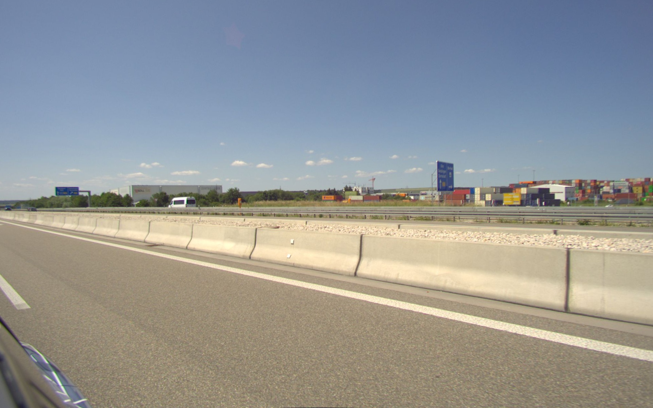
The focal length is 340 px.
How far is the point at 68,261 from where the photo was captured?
916 cm

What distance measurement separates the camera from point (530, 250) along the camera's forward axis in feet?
16.4

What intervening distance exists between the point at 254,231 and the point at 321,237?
7.99 feet

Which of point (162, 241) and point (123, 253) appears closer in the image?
point (123, 253)

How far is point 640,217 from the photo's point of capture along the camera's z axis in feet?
57.7

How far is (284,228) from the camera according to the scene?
10.1 meters

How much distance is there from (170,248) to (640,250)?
1191 cm

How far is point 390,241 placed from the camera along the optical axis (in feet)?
21.6

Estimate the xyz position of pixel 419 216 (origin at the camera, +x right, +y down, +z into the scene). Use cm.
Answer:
(738, 97, 2557)

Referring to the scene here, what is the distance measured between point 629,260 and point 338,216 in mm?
30343

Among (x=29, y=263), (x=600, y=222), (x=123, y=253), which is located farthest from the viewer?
(x=600, y=222)

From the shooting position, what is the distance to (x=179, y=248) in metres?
11.7

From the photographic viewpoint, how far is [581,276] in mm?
4613

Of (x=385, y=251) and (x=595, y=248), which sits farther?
(x=385, y=251)

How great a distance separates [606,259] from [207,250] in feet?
31.1

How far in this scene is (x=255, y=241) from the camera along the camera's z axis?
366 inches

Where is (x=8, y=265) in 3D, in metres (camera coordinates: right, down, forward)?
(-7.98, 1.56, 8.65)

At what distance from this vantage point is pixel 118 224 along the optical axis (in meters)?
16.3

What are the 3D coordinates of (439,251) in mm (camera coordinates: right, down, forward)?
(2063, 835, 5943)

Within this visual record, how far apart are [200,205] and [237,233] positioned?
51658 mm

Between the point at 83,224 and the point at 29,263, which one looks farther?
the point at 83,224

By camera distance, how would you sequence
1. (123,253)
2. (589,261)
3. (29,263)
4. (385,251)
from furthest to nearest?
(123,253)
(29,263)
(385,251)
(589,261)

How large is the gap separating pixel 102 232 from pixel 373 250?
16359mm
